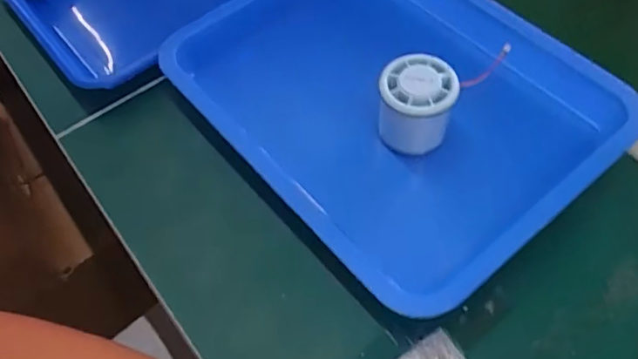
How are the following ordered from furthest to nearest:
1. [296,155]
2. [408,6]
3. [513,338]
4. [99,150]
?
[296,155]
[408,6]
[99,150]
[513,338]

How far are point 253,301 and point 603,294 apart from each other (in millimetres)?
237

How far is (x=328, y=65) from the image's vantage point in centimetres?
66.7

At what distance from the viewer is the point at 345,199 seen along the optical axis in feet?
2.602

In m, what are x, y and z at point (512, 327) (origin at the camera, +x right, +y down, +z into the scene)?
(0.129, 0.098, 0.376)

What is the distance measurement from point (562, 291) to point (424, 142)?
14.5 centimetres

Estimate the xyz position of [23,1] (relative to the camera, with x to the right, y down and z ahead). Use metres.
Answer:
(-0.296, -0.179, 0.569)

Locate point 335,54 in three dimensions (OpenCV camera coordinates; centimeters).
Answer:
(1.9, -14.4, 65.5)

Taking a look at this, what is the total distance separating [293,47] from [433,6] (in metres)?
0.154

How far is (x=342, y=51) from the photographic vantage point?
0.654m

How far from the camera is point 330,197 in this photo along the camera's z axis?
0.786m

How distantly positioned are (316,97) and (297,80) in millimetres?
42

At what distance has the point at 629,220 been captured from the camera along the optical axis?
0.395m

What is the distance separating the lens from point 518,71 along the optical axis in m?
0.496

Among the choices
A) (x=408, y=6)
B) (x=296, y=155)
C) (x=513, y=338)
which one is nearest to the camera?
(x=513, y=338)

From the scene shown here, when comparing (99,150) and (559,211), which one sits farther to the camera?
(99,150)

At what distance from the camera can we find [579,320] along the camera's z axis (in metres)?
0.373

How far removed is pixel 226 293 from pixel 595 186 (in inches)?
10.66

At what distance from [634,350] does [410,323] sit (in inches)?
5.65

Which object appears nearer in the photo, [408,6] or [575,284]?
[575,284]

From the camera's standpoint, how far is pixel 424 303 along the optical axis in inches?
14.08

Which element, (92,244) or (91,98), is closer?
(91,98)

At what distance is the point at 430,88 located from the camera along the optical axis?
1.352 feet
